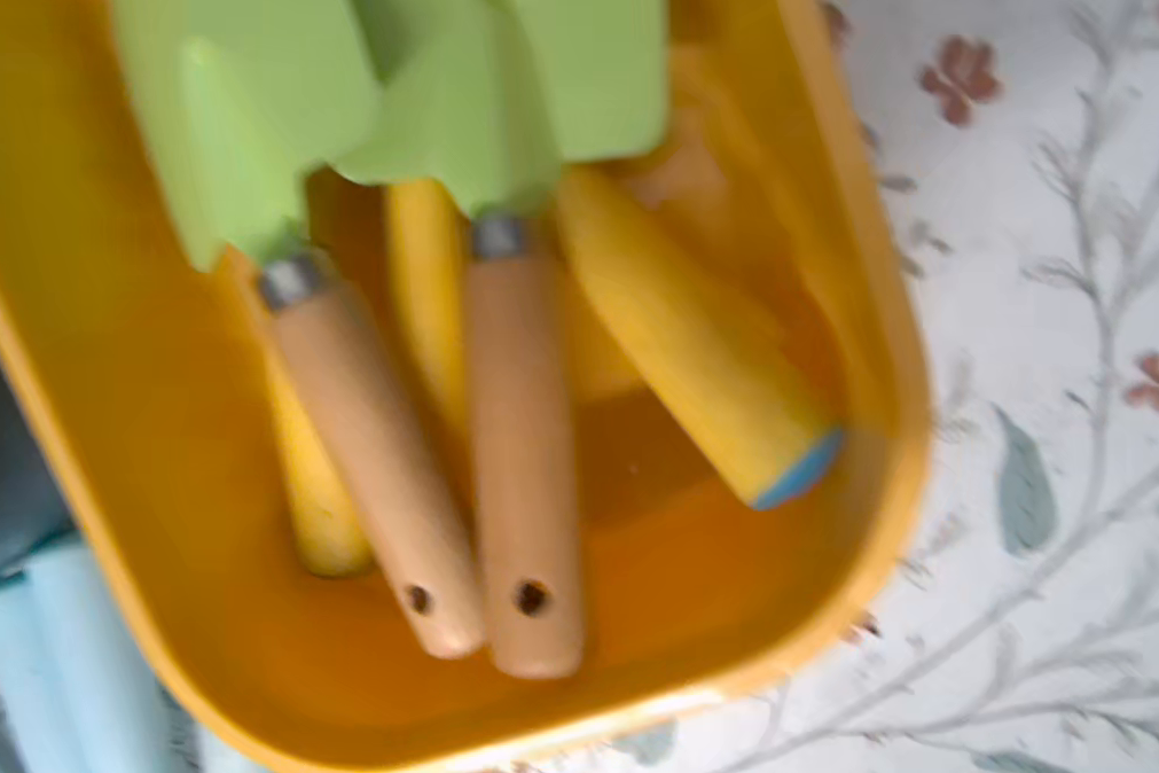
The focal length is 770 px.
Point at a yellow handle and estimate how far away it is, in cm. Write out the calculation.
Position in the image: (719, 374)
Edge pixels: (564, 174), (807, 485)
Apparent span = √((807 − 564)² + (485 − 174)²) = 395 px
Real span ≈ 7.9 cm
Depth = focal length × real span ÷ apparent span = 770 × 7.9 ÷ 395 = 15.4 cm
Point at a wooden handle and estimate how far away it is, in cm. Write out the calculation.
Position in the image: (519, 379)
Edge pixels: (473, 467), (574, 460)
Apparent span = √((574 − 473)² + (467 − 460)²) = 101 px
Real span ≈ 2.1 cm
Depth = focal length × real span ÷ apparent span = 770 × 2.1 ÷ 101 = 16.0 cm
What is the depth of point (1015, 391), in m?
0.18
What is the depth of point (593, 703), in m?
0.15
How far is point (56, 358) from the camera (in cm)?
16.0
